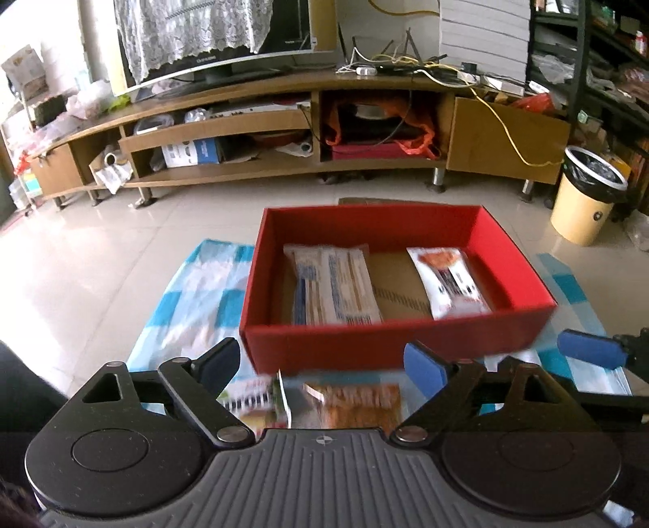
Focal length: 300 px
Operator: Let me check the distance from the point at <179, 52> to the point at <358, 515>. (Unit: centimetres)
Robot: ~119.4 centimeters
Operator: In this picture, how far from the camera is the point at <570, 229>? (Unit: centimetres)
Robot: ~74.7 centimeters
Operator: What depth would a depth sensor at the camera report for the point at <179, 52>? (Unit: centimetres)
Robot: ~75.2 centimeters
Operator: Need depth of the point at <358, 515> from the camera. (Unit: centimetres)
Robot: ~3.6 centimeters
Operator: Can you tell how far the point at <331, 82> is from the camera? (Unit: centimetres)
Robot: ~71.4 centimeters
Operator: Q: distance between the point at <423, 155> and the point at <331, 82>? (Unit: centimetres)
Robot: ~35.7 centimeters
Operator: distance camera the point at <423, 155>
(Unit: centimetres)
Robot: ~85.2 centimeters
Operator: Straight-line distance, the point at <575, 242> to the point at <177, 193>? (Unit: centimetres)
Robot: ~146.6 centimeters
